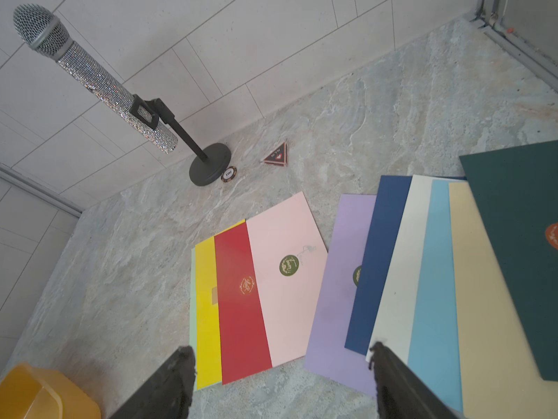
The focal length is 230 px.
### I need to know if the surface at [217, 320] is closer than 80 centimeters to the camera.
yes

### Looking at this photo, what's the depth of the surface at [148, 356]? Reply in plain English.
In camera coordinates, the surface at [148, 356] has a depth of 36.3 centimeters.

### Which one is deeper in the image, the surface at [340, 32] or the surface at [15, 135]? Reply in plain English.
Depth comparison of the surface at [15, 135] and the surface at [340, 32]: the farther is the surface at [15, 135].

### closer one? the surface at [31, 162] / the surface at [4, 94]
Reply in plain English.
Looking at the surface at [31, 162] and the surface at [4, 94], what sits nearer the lens is the surface at [4, 94].

